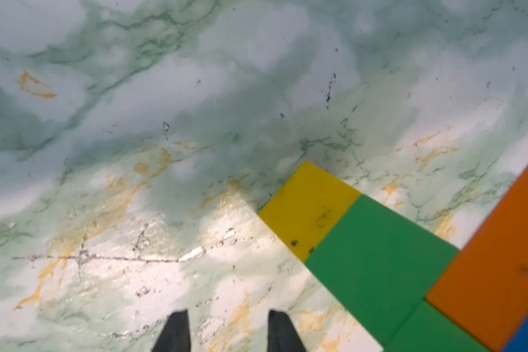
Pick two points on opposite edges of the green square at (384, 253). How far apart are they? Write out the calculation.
True size ~ 3.0 cm
Edges: (343, 305), (411, 221)
Size in pixels = sqrt((411 - 343)**2 + (305 - 221)**2) = 108 px
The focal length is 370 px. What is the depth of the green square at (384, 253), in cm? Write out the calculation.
Distance = focal length * true size / size in pixels = 370 * 3.0 / 108 = 10.3 cm
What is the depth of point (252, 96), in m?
0.155
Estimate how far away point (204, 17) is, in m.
0.143
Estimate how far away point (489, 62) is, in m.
0.199
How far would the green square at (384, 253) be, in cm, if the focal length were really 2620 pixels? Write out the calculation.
Distance = focal length * true size / size in pixels = 2620 * 3.0 / 108 = 72.8 cm
